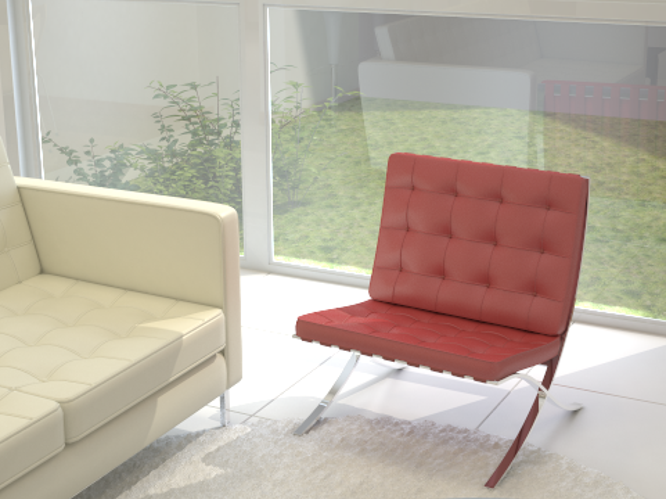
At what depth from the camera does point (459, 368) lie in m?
3.52

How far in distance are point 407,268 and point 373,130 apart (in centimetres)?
114

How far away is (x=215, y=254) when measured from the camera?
3.76 meters

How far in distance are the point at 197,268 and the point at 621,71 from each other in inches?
72.0

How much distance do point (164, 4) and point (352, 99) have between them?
100 cm

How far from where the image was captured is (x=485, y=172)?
157 inches

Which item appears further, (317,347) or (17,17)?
(17,17)

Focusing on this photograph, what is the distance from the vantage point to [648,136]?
4.60 m

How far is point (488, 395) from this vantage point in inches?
166

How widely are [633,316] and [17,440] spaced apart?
268 centimetres

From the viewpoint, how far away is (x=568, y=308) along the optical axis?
3888mm

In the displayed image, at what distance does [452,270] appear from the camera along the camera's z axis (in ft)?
13.2

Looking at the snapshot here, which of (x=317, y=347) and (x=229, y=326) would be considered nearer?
(x=229, y=326)

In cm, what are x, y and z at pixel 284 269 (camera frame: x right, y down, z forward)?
(-22, 9, 548)

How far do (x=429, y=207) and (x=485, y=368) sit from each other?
77 centimetres

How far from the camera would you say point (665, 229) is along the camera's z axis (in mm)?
4658

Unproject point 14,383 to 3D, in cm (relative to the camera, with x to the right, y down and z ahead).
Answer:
(-85, 35, 324)

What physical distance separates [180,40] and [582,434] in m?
2.59

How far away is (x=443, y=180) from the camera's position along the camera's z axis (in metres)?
4.05

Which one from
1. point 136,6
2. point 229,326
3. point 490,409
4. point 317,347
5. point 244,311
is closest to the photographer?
point 229,326

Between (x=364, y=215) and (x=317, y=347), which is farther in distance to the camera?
(x=364, y=215)

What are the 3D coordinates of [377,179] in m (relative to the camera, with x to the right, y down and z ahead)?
(0.19, -0.29, 5.16)

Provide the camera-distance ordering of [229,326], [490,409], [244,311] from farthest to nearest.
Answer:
[244,311]
[490,409]
[229,326]
